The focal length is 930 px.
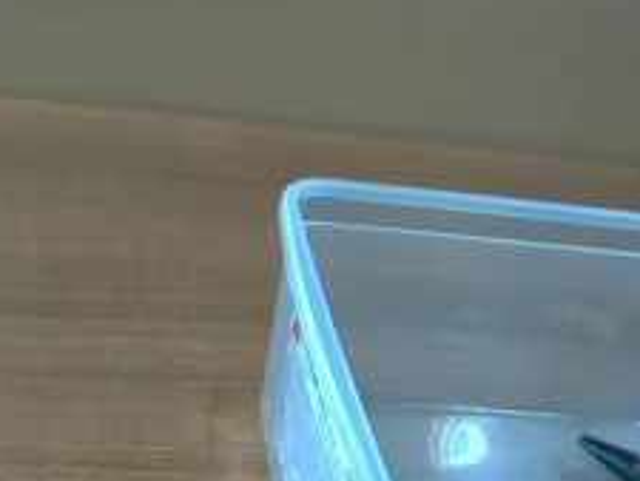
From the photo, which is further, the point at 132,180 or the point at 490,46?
the point at 490,46

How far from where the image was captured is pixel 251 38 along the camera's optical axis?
603 mm

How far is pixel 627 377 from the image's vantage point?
41.1 cm

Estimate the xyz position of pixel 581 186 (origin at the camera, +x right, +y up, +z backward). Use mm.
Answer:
(172, 35, -652)

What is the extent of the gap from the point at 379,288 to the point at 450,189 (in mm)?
256

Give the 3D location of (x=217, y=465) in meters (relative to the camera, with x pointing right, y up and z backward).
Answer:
(-0.039, -0.084, -0.340)

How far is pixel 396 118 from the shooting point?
65.7 centimetres

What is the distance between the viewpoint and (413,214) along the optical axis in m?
0.35

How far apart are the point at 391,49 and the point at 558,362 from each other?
29.4 cm

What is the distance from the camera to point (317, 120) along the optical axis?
64.2 cm

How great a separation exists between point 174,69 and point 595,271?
0.32 m

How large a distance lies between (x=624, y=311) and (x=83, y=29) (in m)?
0.36

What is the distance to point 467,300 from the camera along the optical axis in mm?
372

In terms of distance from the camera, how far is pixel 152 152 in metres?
0.55

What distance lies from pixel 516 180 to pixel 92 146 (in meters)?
0.28

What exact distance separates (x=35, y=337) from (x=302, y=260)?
154 mm

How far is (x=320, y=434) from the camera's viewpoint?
0.819 ft

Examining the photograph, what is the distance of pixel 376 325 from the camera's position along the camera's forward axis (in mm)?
369

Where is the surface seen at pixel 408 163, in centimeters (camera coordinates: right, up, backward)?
(5.4, 4.9, -61.8)
